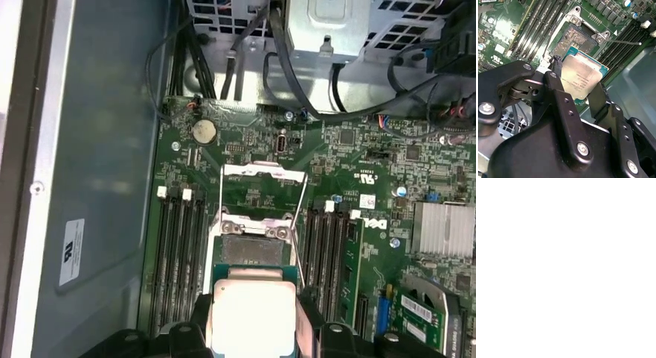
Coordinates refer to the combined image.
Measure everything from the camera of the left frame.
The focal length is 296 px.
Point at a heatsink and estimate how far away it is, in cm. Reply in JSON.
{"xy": [443, 231], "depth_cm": 23.9}
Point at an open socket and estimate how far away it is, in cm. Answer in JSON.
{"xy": [249, 250], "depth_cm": 24.8}
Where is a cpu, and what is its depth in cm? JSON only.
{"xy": [253, 313], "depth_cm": 15.1}
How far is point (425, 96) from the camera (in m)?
0.25
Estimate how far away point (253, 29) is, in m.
0.25
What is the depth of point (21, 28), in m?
0.10
